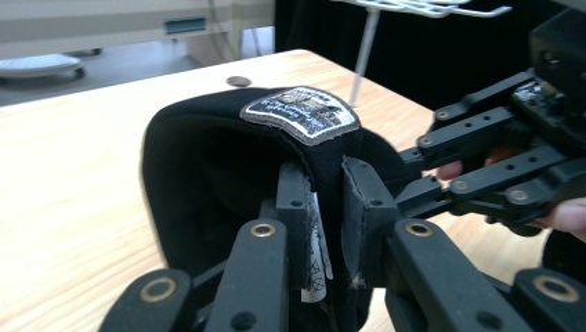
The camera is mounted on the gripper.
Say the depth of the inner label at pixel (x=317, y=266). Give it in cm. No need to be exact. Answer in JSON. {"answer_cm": 9}
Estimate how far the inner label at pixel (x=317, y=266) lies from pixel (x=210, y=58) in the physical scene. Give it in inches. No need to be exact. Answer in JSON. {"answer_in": 78}
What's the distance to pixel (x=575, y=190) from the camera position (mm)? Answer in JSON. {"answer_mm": 137}
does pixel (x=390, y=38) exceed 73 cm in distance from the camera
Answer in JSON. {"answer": true}
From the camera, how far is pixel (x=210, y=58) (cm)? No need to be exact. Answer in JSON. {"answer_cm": 187}
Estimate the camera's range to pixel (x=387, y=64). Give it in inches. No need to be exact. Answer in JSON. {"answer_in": 50}
